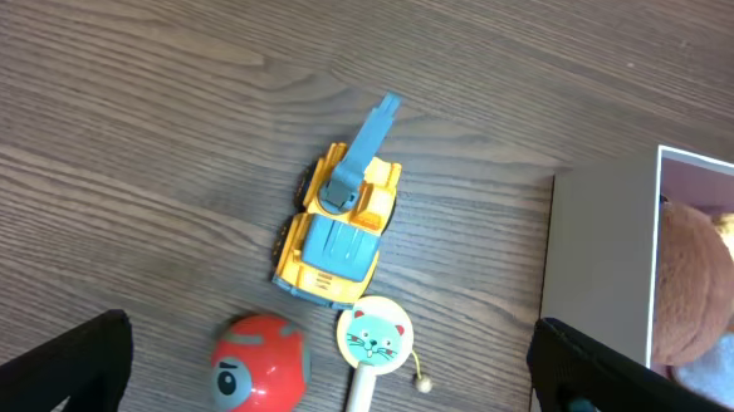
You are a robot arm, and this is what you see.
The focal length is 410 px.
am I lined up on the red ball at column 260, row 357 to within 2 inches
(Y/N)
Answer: N
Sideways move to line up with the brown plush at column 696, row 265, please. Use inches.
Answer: Right: 8.5 inches
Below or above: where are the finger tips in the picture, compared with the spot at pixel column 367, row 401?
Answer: Above
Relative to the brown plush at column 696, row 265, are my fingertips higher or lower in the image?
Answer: Lower
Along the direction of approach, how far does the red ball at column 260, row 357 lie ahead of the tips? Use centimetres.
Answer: 8.6 centimetres
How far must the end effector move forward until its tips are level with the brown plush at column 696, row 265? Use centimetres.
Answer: 12.4 centimetres
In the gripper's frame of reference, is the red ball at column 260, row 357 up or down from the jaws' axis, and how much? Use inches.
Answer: Down: 4.2 inches
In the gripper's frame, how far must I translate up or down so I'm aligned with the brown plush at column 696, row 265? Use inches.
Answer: Down: 3.0 inches
